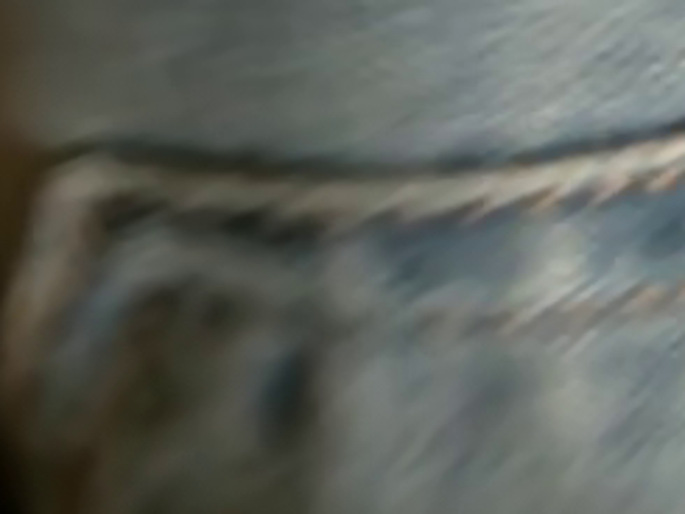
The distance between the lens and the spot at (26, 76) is 0.07 metres.
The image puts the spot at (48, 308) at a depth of 0.08 metres.
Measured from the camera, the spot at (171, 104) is 0.08 metres away.
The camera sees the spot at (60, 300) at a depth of 0.08 metres.
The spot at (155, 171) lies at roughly 0.08 metres from the camera.
